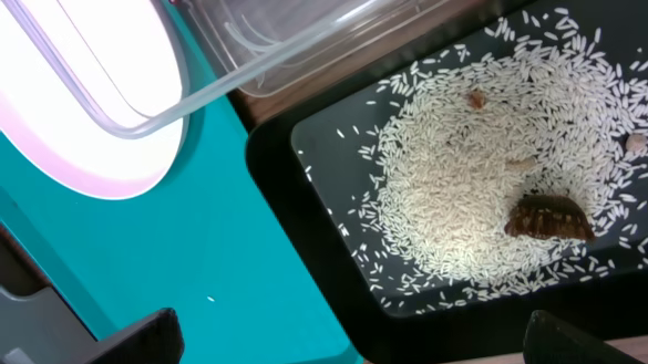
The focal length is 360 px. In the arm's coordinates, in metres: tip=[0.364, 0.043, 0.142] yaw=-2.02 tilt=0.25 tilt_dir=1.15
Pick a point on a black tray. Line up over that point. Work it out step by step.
Black tray: pixel (634, 303)
Where the gripper would land: (411, 159)
Offset right in the image ~ 0.137 m
Offset up in the image ~ -0.072 m
Image right, in the arm's axes = (cos(yaw), sin(yaw)) = (cos(-2.02), sin(-2.02)) = (-0.434, -0.901)
Image up, in the arm's axes = (-sin(yaw), cos(yaw)) = (0.901, -0.434)
Move = offset right * image right + offset up * image up = 0.137 * (-0.434, -0.901) + (-0.072) * (0.901, -0.434) = (-0.124, -0.092) m
New position = tip + move = (0.364, 0.043) + (-0.124, -0.092) = (0.240, -0.049) m
Distance to move = sqrt((-0.124)**2 + (-0.092)**2) = 0.154 m
Lined up before moving (within 0.02 m)? 0.154 >= 0.02, so no
